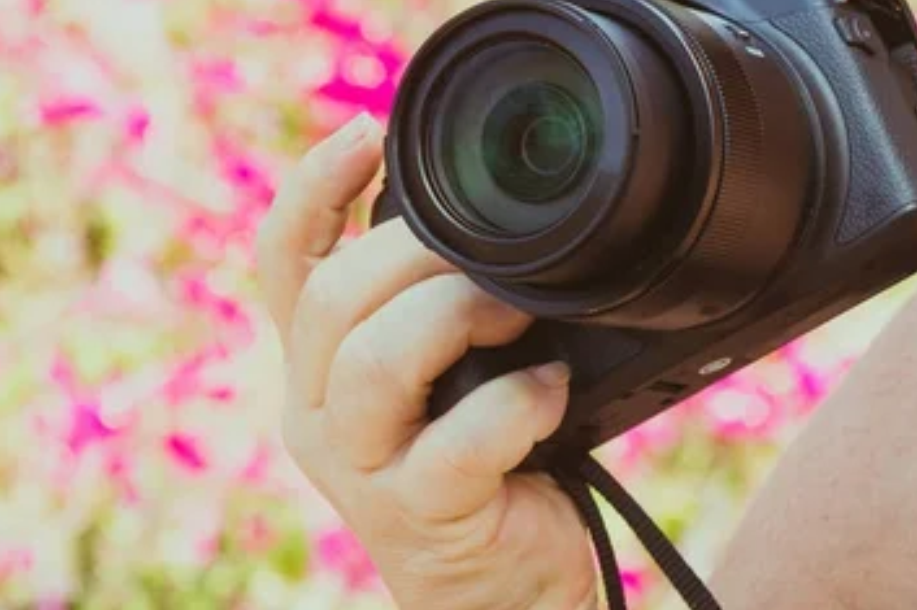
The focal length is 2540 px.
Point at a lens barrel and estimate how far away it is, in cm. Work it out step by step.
Position in the image: (601, 157)
Opposite edges: (393, 115), (809, 193)
Size in the image = √((809 − 393)² + (193 − 115)²) = 423 px
True size ≈ 8.9 cm
Depth = focal length × true size ÷ size in the image = 2540 × 8.9 ÷ 423 = 53.4 cm
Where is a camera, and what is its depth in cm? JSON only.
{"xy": [668, 172], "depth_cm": 52.7}
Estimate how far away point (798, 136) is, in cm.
55.8
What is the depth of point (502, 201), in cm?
53.7
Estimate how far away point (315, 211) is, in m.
0.623
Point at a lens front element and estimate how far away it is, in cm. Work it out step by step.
Position in the image: (518, 136)
Opposite edges: (492, 232), (539, 42)
Size in the image = √((539 − 492)² + (232 − 42)²) = 196 px
True size ≈ 4.1 cm
Depth = focal length × true size ÷ size in the image = 2540 × 4.1 ÷ 196 = 53.1 cm
